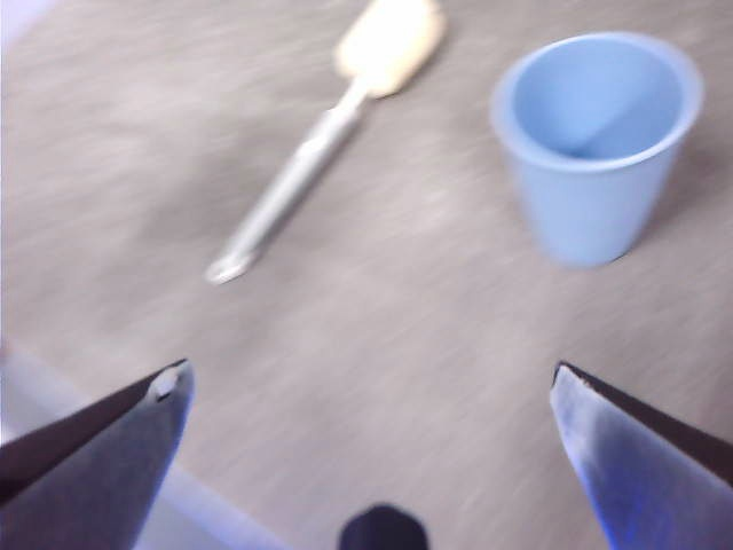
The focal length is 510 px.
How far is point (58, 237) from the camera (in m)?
0.46
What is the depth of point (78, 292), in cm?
42.1
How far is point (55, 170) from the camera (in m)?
0.51
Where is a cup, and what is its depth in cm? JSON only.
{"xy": [593, 114], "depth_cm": 26.9}
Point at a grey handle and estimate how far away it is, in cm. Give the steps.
Position in the image: (337, 123)
Edges: (216, 283), (357, 94)
Size in pixels = sqrt((357 - 216)^2 + (283 - 94)^2) = 236 px
Real size: about 18.7 cm
Distance from the camera = focal length * real size / size in pixels = 510 * 18.7 / 236 = 40.4 cm
